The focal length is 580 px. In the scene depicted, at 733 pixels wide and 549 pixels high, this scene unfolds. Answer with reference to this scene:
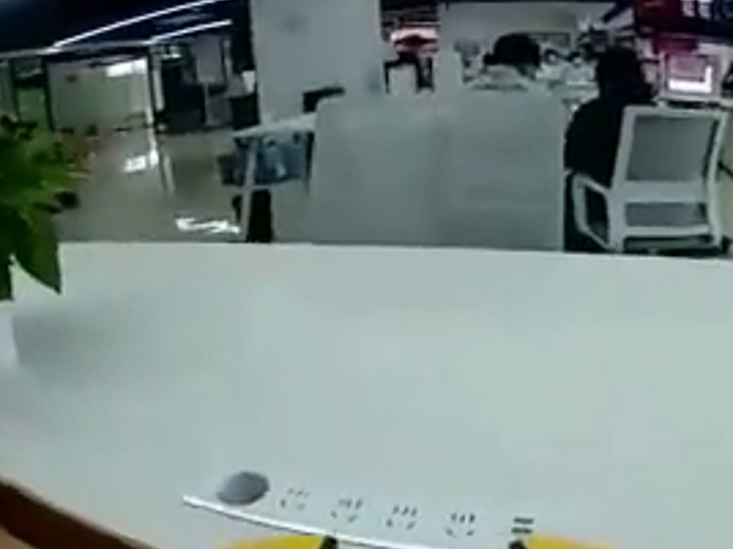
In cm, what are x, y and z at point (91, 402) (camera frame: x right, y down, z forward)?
(-29.8, 13.6, 55.9)

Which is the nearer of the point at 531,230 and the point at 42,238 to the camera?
the point at 42,238

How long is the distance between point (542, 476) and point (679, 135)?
2.05 meters

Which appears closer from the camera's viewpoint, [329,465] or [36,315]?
[329,465]

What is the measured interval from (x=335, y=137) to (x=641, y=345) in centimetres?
67.4

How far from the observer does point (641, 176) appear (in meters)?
2.10

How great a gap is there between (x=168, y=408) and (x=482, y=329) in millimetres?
359

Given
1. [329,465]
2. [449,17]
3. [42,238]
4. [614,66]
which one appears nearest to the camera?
[329,465]

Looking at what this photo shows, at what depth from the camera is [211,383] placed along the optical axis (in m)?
0.58

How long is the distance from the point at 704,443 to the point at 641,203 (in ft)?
6.40

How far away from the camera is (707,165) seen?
79.68 inches

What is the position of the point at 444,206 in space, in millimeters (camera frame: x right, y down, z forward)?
(136, -119, 993)

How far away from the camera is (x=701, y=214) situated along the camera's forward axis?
2090mm

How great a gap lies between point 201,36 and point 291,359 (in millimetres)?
4710

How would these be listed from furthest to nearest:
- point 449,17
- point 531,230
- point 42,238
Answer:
point 449,17, point 531,230, point 42,238

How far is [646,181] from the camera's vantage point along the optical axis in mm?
2103

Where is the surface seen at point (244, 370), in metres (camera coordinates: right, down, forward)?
(-0.132, 0.103, 0.610)

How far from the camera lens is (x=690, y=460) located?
1.283ft

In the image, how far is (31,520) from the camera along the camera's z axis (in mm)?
277

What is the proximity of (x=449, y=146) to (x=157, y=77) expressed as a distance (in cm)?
441.1

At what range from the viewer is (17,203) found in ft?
1.87

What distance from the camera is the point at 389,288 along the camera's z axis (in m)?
0.80

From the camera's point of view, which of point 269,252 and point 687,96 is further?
point 687,96
